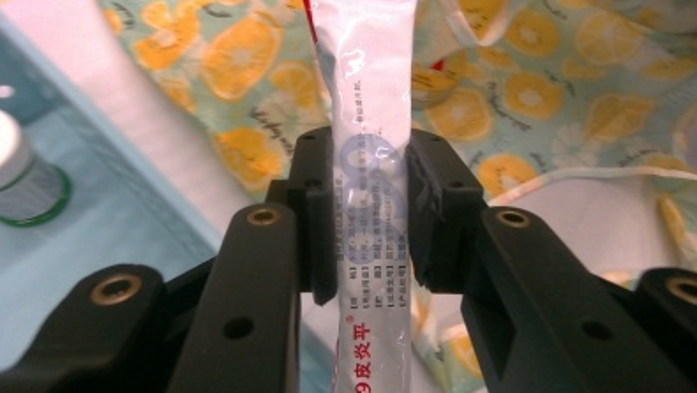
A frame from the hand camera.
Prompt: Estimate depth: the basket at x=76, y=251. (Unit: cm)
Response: Roughly 20.4cm from the viewpoint.

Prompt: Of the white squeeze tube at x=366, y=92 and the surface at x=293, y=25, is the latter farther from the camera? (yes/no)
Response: yes

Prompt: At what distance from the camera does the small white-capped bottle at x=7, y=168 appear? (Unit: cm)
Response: 16.7cm.

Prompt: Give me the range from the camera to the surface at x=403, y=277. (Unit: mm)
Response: It's about 90mm away.

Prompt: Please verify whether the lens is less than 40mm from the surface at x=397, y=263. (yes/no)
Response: no

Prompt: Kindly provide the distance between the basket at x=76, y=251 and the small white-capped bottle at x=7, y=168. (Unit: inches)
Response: Looks like 2.2in.

